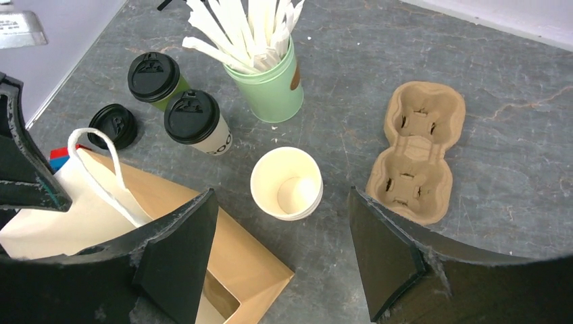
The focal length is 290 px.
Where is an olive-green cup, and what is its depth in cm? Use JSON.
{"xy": [271, 88], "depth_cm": 43.5}
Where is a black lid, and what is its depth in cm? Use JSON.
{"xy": [154, 69], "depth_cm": 48.7}
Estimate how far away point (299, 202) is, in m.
0.458
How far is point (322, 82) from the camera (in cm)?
55.5
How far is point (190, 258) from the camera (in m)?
0.106
